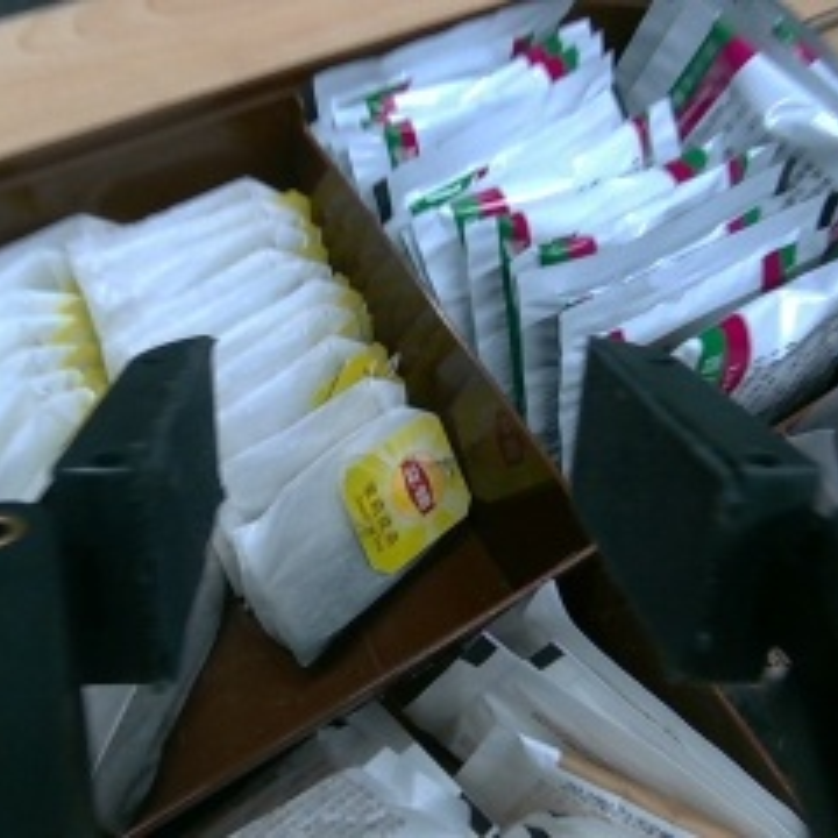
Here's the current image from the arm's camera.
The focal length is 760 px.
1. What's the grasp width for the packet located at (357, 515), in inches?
1.3 in.
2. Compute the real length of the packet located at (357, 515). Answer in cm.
5.6 cm.
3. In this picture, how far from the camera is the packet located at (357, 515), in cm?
16.6 cm.
